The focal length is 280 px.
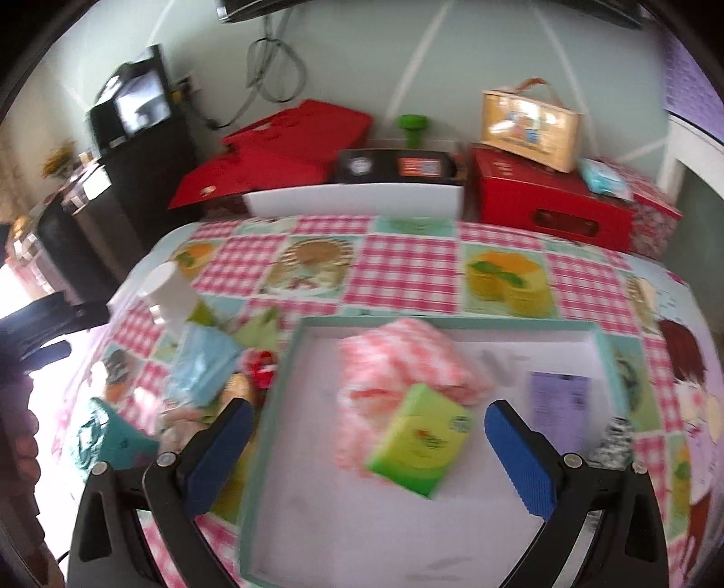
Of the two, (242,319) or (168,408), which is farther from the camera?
(242,319)

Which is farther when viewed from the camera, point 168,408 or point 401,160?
point 401,160

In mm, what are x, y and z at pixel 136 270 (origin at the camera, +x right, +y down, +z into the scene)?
(-474, -100, 422)

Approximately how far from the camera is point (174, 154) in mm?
549

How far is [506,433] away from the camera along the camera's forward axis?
84 millimetres

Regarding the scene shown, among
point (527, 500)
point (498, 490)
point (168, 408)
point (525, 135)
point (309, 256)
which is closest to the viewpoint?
point (527, 500)

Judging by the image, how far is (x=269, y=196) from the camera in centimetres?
47.1

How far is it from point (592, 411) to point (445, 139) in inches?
25.47

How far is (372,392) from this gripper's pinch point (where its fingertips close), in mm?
50

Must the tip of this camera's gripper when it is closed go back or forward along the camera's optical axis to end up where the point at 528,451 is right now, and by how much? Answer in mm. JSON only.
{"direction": "back", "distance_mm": 61}

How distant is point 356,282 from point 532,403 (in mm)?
219

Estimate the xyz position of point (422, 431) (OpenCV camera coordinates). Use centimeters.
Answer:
(3.3, 6.7, 15.4)

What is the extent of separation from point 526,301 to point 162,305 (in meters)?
0.37

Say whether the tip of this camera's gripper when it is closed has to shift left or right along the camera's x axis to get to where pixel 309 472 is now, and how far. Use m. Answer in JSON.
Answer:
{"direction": "left", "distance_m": 0.044}

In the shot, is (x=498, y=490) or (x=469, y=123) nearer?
(x=498, y=490)

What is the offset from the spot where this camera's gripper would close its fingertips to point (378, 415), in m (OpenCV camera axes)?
(0.007, 0.028, 0.050)

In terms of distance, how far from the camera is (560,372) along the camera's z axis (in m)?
0.20

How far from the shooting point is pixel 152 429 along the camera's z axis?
0.22 metres

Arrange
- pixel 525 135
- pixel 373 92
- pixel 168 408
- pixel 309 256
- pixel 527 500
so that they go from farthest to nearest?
1. pixel 373 92
2. pixel 525 135
3. pixel 309 256
4. pixel 168 408
5. pixel 527 500

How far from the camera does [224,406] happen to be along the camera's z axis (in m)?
0.20

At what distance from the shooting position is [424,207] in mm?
409

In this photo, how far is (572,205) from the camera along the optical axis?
1.167ft

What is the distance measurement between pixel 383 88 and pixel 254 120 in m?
0.38

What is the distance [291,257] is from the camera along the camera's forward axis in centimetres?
35.9

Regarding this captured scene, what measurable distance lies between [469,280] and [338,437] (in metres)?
0.21

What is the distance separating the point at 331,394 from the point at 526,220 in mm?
414

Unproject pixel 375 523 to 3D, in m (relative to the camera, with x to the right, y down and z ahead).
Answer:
(0.006, 0.142, 0.156)
